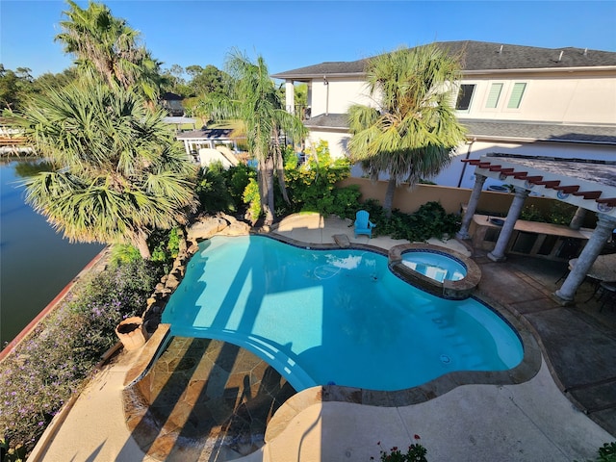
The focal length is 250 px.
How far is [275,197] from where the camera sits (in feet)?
40.9

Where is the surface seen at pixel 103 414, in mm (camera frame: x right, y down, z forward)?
(-3671, 3291, 4461)

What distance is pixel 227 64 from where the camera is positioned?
8500 mm

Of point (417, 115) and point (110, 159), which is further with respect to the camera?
point (417, 115)

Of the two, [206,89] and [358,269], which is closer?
[358,269]

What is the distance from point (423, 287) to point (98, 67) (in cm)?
1669

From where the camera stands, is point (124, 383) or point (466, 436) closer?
point (466, 436)

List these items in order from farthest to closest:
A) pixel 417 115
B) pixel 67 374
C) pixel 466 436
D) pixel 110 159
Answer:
1. pixel 417 115
2. pixel 110 159
3. pixel 67 374
4. pixel 466 436

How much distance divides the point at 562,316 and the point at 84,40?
19701mm

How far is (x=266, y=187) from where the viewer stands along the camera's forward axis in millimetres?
11031

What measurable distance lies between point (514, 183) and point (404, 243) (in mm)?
3888

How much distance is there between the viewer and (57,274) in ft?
31.7

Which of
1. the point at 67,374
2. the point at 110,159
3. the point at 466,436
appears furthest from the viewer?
the point at 110,159

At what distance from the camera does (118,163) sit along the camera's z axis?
6.36 meters

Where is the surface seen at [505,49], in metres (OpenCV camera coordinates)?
(11.53, -10.58, 14.49)

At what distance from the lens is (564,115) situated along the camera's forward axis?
495 inches

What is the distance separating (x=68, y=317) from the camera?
5.49m

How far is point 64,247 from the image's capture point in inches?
461

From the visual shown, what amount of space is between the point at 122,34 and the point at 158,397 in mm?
15549

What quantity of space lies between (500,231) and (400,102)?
232 inches

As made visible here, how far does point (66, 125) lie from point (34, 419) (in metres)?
5.83

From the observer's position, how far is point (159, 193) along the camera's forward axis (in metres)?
6.80

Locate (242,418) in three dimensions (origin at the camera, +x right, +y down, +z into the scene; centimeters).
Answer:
(-123, 350, 465)
